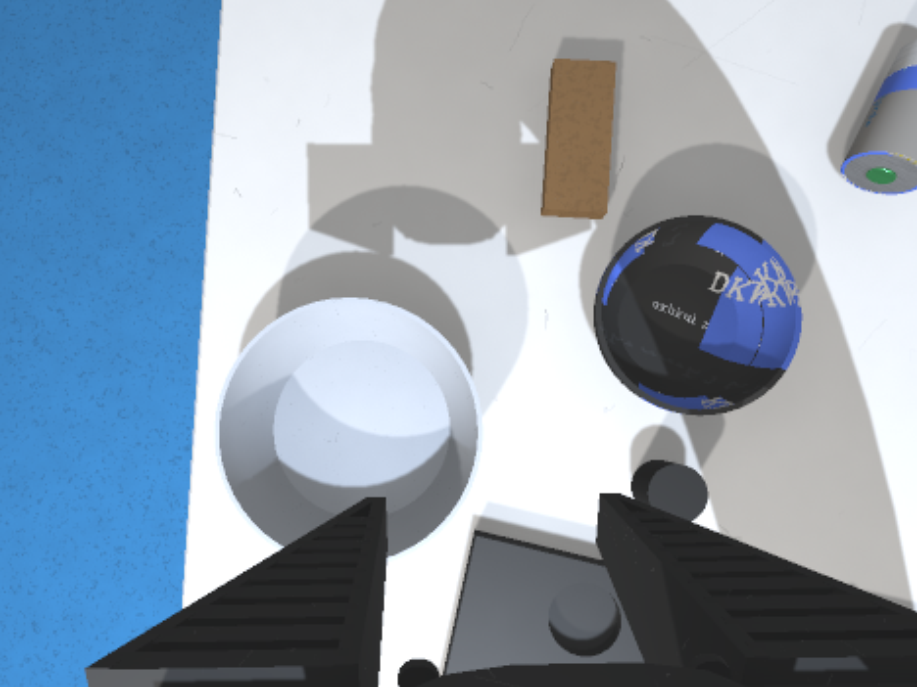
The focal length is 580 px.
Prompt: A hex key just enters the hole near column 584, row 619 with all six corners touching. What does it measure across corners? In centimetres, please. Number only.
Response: 3.3

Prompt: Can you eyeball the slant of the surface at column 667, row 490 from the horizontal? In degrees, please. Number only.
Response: 0

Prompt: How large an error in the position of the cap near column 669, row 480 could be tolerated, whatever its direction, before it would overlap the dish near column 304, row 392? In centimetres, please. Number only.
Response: 7.8

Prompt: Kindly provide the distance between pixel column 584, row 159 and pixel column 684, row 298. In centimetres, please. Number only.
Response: 8.2

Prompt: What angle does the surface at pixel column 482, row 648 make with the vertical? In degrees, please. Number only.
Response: 90

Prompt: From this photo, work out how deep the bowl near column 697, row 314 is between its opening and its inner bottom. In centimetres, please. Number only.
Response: 2.2

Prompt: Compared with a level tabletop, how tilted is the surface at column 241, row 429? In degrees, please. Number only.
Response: 74

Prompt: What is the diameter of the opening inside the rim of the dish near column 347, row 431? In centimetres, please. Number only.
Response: 10.9

